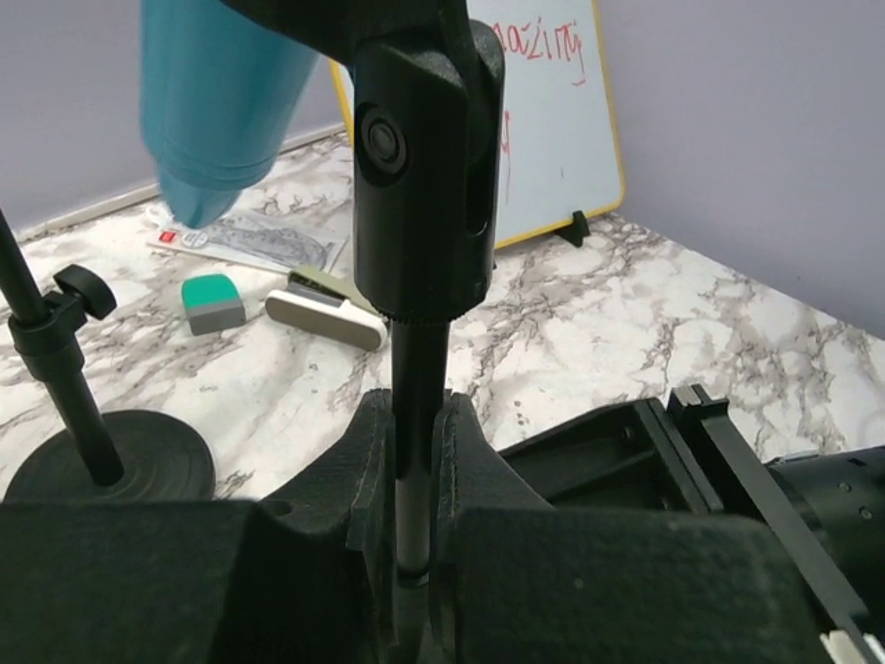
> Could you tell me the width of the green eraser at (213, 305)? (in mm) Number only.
42
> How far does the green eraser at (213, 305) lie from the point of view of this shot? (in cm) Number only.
43.5
